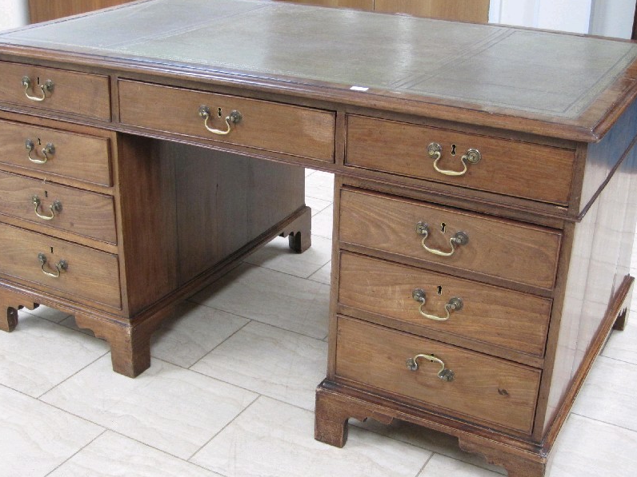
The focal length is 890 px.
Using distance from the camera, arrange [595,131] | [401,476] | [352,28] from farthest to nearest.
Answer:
[352,28]
[401,476]
[595,131]

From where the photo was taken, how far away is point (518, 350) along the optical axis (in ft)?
5.88

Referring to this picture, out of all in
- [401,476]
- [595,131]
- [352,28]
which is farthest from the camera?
[352,28]

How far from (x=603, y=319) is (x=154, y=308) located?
1178 mm

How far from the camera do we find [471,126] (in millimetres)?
1675

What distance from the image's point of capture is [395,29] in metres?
2.34

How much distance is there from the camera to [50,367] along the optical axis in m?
2.38

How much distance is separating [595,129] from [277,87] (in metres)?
0.64

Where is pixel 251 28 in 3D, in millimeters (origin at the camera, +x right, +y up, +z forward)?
(-175, 551, 2329)

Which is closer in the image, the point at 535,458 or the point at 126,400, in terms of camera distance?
the point at 535,458

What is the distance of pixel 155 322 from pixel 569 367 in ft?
3.50

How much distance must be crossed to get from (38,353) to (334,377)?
0.90 meters

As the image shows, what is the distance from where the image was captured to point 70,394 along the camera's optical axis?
89.3 inches

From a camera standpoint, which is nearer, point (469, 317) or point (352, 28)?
point (469, 317)

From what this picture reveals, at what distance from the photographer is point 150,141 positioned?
222 centimetres

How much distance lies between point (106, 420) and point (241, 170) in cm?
85

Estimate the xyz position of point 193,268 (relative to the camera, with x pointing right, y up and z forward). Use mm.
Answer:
(-355, -86, 2527)

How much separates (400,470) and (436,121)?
0.81m

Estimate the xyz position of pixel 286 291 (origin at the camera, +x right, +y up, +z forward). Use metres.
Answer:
(-0.10, -0.17, 2.81)

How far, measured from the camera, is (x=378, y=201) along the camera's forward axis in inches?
71.9

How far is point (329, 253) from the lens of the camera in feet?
10.1

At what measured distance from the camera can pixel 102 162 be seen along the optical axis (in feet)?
7.03
